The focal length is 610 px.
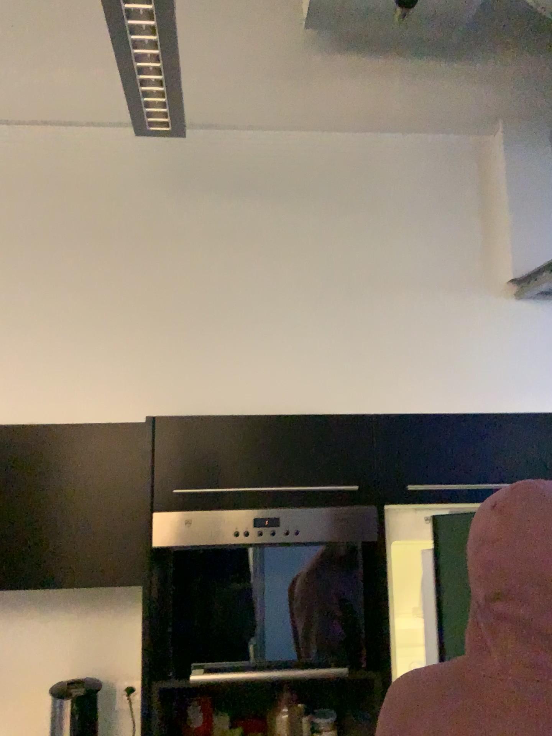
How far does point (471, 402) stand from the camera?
2.21 m

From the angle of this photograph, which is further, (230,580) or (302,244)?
(230,580)

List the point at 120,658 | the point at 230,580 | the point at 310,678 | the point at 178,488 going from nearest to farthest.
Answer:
the point at 178,488 < the point at 310,678 < the point at 120,658 < the point at 230,580

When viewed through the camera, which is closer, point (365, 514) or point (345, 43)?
point (365, 514)

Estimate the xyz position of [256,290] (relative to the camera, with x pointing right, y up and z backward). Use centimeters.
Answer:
(-7, 25, -220)

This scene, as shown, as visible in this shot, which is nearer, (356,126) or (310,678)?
(310,678)

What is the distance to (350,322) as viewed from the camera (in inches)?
87.3

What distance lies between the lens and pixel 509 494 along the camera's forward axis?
89 cm

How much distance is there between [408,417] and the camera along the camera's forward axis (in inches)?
64.9

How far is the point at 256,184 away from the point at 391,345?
0.77 meters

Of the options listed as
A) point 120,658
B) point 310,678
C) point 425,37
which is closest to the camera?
point 310,678

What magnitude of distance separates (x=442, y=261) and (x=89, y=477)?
1455 millimetres

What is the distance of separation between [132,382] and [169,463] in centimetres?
68

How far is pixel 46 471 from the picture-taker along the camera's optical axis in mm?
1705

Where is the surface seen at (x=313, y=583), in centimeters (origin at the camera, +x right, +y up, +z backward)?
(13, -73, -200)

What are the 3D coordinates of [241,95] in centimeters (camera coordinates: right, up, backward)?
(-13, 100, -231)

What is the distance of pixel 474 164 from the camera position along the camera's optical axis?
2.35 metres

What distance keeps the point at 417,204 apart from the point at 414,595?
1483mm

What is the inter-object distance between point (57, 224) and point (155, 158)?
0.42 m

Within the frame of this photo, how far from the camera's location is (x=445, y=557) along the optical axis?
1.10 m

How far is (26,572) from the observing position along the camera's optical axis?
66.0 inches

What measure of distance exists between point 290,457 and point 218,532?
0.82 feet

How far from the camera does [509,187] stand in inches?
89.8
